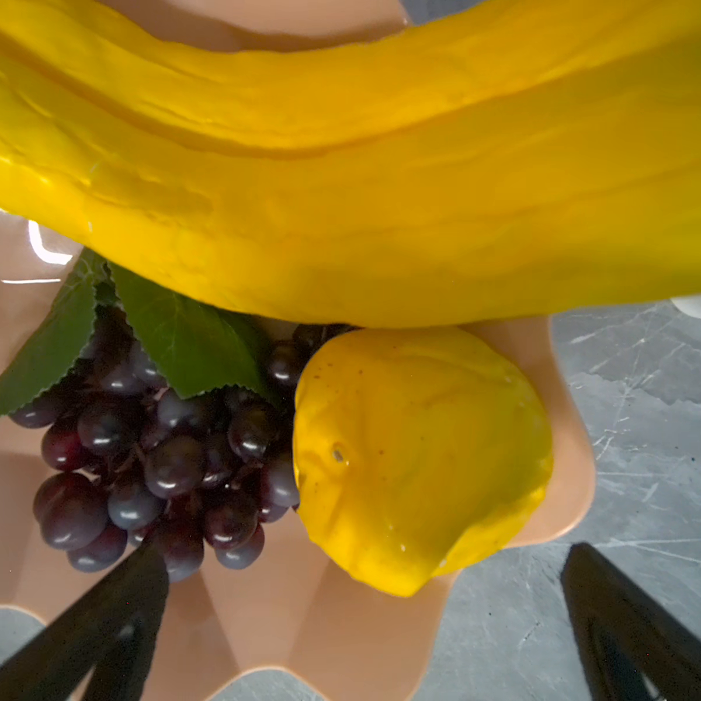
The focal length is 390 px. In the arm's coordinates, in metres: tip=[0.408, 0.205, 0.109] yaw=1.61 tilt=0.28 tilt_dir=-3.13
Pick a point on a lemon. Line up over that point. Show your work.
Lemon: at (423, 454)
Going straight down, the gripper lands at: (373, 566)
Offset right in the image ~ 0.012 m
Offset up in the image ~ 0.026 m
Image right, in the arm's axes = (cos(yaw), sin(yaw)) = (cos(1.61), sin(1.61)) = (-0.039, 0.999)
Image up, in the arm's axes = (-sin(yaw), cos(yaw)) = (-0.999, -0.039)
Move = offset right * image right + offset up * image up = 0.012 * (-0.039, 0.999) + 0.026 * (-0.999, -0.039) = (-0.026, 0.011) m
New position = tip + move = (0.408, 0.205) + (-0.026, 0.011) = (0.382, 0.216) m
Length of the move = sqrt((-0.026)**2 + 0.011**2) = 0.028 m
Lined up before the move (within 0.02 m)? 0.028 >= 0.02, so no
